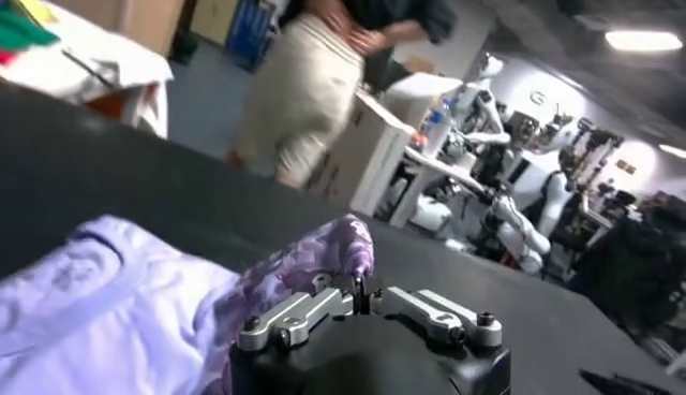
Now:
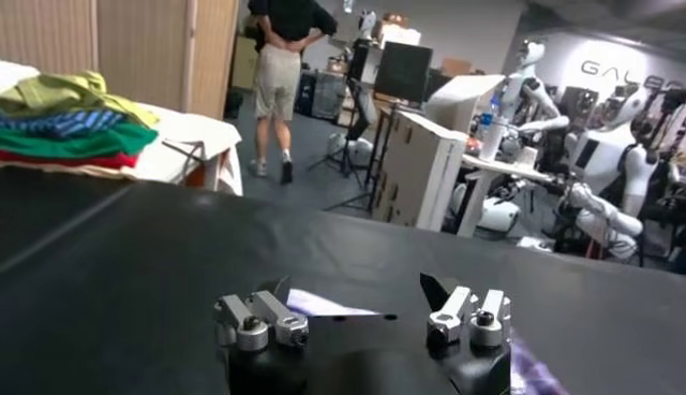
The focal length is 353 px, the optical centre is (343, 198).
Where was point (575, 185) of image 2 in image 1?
[502, 197]
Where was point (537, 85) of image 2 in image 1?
[489, 98]
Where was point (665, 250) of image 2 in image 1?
[563, 272]
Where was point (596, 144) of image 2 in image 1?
[528, 164]
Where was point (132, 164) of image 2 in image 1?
[4, 61]
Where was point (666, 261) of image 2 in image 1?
[562, 281]
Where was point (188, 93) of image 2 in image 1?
[126, 17]
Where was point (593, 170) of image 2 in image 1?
[520, 187]
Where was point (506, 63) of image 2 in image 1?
[467, 75]
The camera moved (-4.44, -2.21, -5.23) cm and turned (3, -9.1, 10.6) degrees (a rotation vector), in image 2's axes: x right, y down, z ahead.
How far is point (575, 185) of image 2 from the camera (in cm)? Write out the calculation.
In image 1: (502, 197)
Lens distortion: small
Corrected for the turn = (502, 197) rotated by (-3, 9.1, -10.6) degrees = (573, 179)
Disparity in y = 179 − 185 = -6 px, too small to triangulate
Depth by eye ≈ 164.6 cm
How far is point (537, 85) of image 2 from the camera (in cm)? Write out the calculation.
In image 1: (489, 98)
Lens distortion: small
Corrected for the turn = (489, 98) rotated by (-3, 9.1, -10.6) degrees = (535, 79)
Disparity in y = 79 − 85 = -6 px, too small to triangulate
Depth by eye ≈ 254.5 cm
